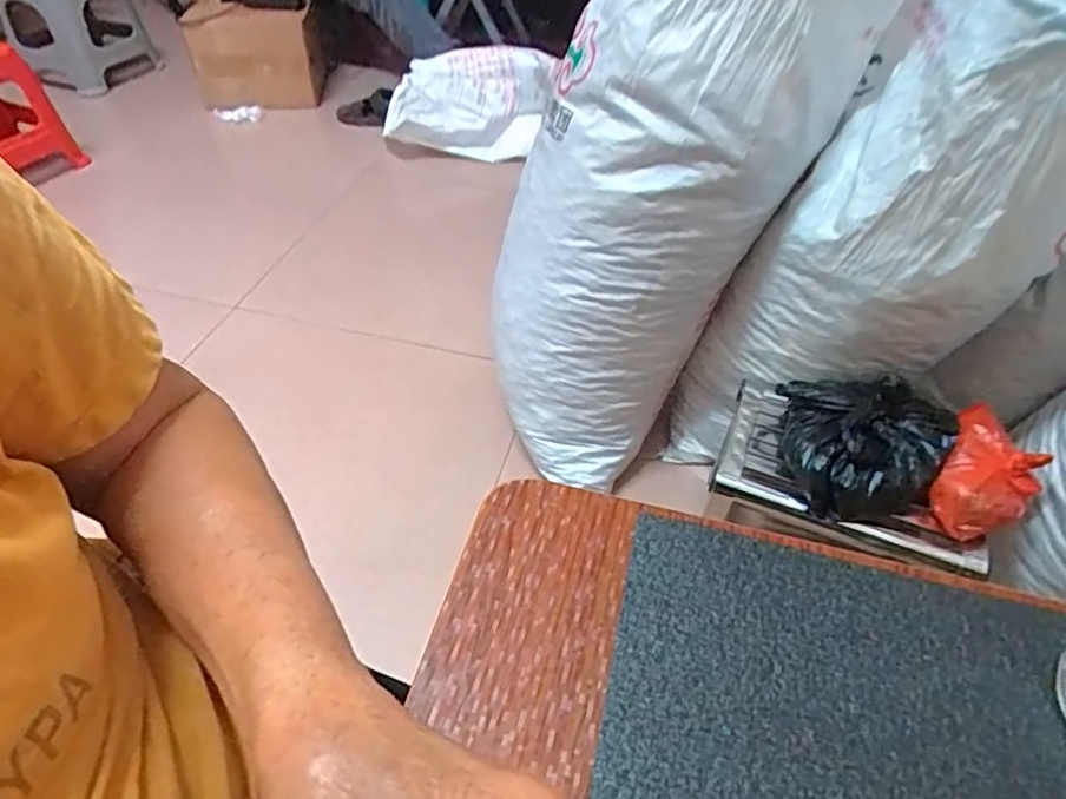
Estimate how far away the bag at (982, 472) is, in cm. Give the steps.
Opposite edges: (995, 416), (949, 537)
Real size ~ 14.3 cm
Size in pixels = sqrt((995 - 949)**2 + (537 - 416)**2) = 129 px
Focal length ~ 670 px
Depth = focal length * real size / size in pixels = 670 * 14.3 / 129 = 74.3 cm
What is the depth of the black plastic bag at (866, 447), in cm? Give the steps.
Opposite edges: (778, 434), (958, 434)
Real size ~ 19.9 cm
Size in pixels = 958 - 778 = 180 px
Depth = focal length * real size / size in pixels = 670 * 19.9 / 180 = 74.1 cm
